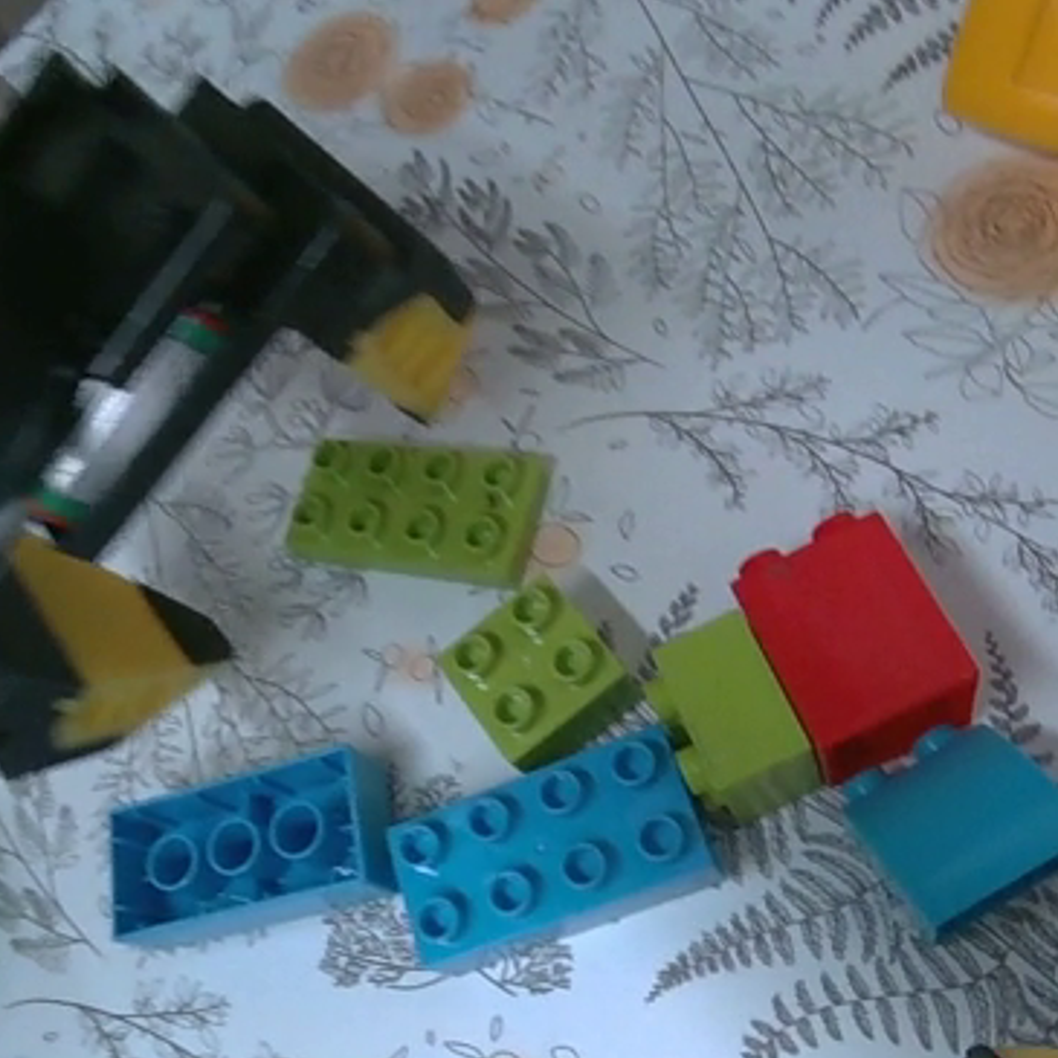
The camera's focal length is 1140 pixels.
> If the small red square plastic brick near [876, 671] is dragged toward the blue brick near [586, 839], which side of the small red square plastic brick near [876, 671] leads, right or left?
left
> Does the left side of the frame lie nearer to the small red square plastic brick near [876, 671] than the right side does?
no
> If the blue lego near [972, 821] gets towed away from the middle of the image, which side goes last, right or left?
left
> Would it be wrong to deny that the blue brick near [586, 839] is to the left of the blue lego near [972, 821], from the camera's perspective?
yes
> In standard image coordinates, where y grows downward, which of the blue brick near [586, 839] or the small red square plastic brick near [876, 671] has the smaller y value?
the small red square plastic brick
